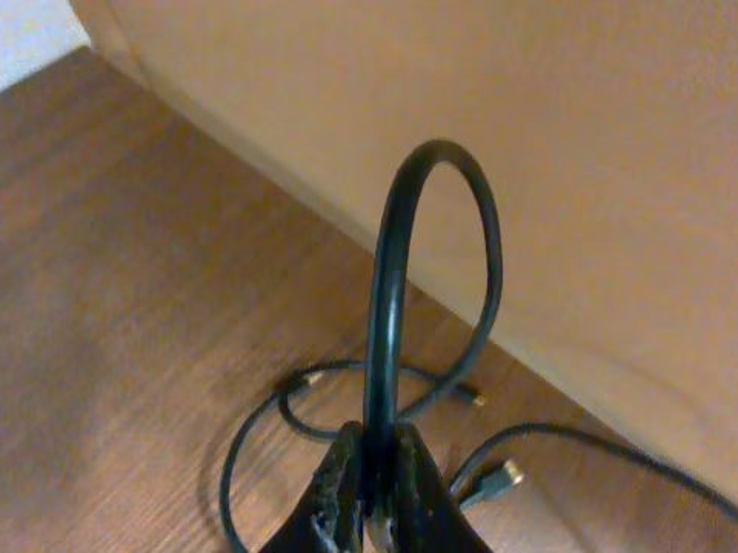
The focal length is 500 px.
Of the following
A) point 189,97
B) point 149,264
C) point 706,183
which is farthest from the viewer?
point 189,97

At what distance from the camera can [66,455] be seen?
1.034 feet

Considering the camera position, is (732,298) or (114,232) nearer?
(732,298)

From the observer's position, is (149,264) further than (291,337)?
Yes

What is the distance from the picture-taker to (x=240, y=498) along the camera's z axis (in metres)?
0.30

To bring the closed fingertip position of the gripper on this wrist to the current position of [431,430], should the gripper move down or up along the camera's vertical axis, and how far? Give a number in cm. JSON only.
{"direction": "down", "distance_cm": 6.7}

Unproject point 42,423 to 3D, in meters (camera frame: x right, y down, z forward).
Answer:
(-0.210, 0.094, 0.324)

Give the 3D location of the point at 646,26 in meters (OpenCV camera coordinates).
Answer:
(0.088, -0.079, 0.154)

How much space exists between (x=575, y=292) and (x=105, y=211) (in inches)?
14.08

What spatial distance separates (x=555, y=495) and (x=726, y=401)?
0.380 feet

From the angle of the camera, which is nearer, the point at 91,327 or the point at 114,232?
the point at 91,327

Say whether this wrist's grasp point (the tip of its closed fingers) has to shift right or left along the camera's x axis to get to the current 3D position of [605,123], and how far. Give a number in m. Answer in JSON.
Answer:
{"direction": "right", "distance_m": 0.089}

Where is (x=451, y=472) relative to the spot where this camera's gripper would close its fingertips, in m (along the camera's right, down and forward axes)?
(0.050, 0.090, 0.219)

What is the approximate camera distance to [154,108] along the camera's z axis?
462mm

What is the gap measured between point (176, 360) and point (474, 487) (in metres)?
0.21

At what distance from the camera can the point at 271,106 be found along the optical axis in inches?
14.04

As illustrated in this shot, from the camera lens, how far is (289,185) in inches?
16.44

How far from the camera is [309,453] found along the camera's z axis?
1.045ft

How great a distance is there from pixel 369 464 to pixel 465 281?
27.4 centimetres

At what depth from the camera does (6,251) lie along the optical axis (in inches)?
15.19

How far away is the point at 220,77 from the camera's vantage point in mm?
382

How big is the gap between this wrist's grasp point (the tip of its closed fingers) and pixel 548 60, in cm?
16.3

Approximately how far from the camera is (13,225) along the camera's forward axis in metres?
0.40

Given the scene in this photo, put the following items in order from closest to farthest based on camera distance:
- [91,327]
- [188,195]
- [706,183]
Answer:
[706,183]
[91,327]
[188,195]

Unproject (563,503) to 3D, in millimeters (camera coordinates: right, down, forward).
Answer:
(122, 141, 307)

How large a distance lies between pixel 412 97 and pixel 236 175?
0.22 m

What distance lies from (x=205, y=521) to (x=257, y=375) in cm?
9.3
